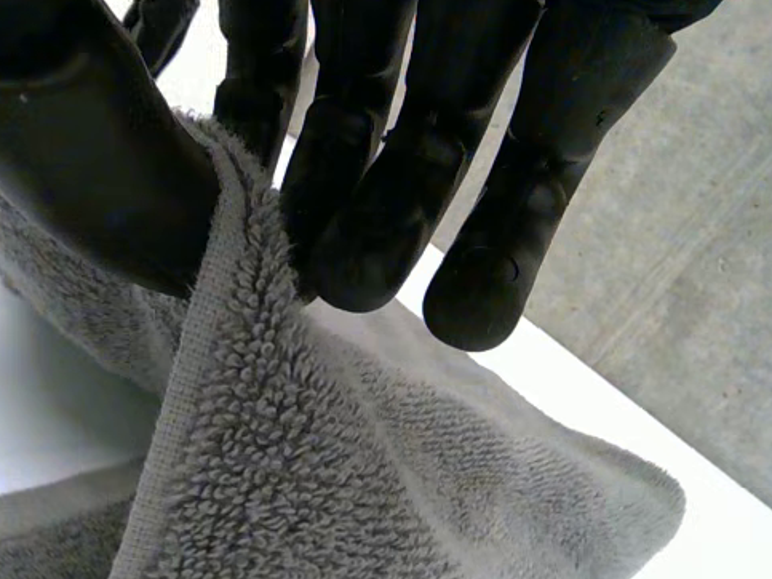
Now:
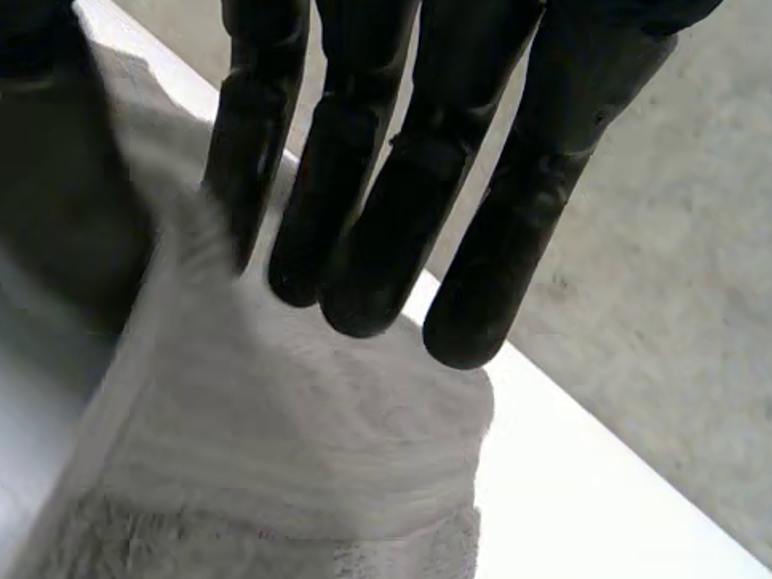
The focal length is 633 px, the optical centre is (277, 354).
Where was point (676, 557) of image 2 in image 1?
out of view
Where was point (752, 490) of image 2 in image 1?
out of view
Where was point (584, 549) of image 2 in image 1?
out of view
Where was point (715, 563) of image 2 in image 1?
out of view
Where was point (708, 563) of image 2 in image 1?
out of view
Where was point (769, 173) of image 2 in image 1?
out of view
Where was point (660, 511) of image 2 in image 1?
out of view
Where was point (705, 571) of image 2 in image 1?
out of view
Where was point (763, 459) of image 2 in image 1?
out of view
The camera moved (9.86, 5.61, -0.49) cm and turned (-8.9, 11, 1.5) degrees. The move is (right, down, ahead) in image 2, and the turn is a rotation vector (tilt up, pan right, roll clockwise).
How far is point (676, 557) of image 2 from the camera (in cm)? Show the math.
In image 1: out of view, so can't triangulate
Estimated depth ≈ 49.0 cm
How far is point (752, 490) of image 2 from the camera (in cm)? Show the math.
In image 1: out of view, so can't triangulate
Estimated depth ≈ 54.9 cm
